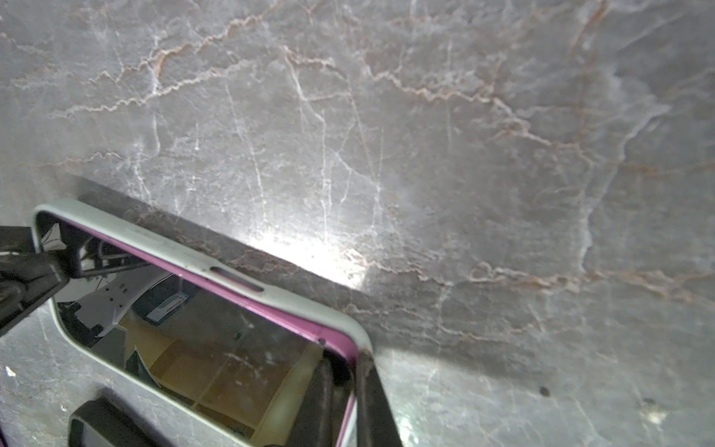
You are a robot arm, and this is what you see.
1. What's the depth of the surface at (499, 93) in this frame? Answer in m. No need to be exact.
0.07
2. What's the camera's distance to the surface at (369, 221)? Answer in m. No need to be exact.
0.09
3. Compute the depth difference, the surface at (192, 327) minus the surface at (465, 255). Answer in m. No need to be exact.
0.04
